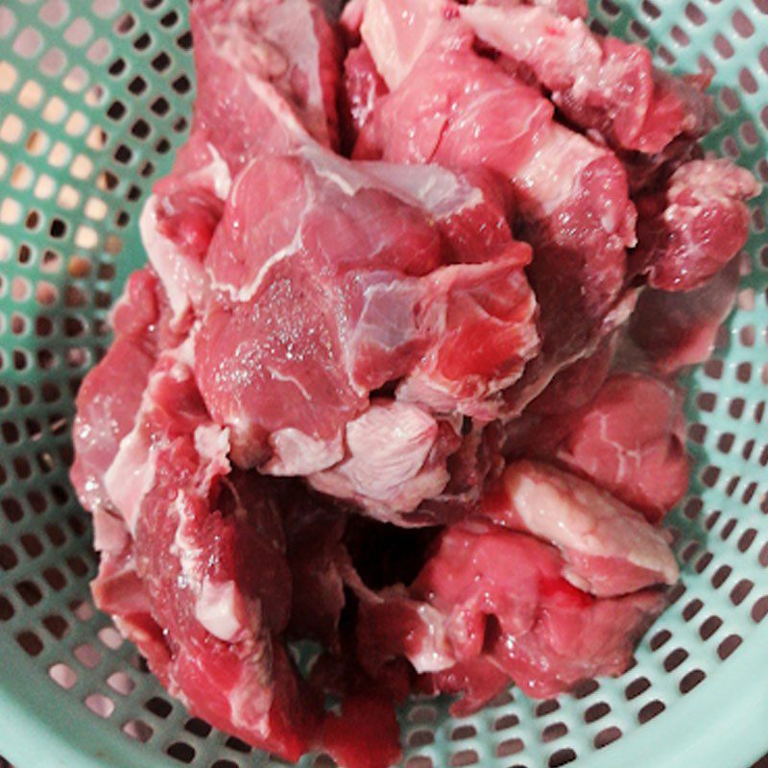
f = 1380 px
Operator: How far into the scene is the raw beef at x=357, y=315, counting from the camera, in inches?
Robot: The raw beef at x=357, y=315 sits about 15.1 inches away.
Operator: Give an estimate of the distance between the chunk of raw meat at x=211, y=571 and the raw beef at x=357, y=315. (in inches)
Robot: Approximately 3.4 inches.
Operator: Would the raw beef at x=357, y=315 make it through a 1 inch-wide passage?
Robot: Nope
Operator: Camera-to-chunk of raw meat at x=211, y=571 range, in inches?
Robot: About 15.6 inches.
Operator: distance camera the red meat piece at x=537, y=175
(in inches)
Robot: I'd say 16.0 inches.
